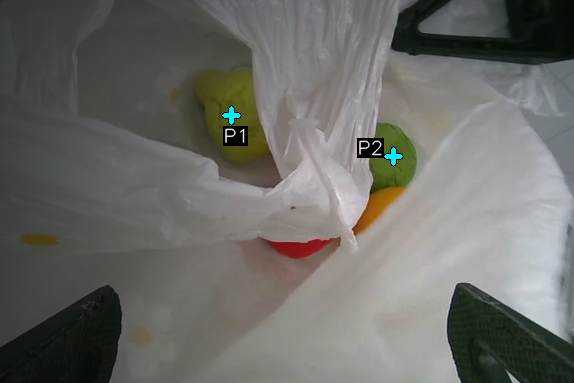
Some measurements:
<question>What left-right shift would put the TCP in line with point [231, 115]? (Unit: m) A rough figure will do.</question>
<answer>left 0.04 m</answer>
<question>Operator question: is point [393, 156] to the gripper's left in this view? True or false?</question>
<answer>false</answer>
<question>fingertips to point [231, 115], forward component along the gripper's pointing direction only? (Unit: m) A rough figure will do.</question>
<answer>0.19 m</answer>
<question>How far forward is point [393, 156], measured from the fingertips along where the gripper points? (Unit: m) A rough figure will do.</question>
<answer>0.22 m</answer>
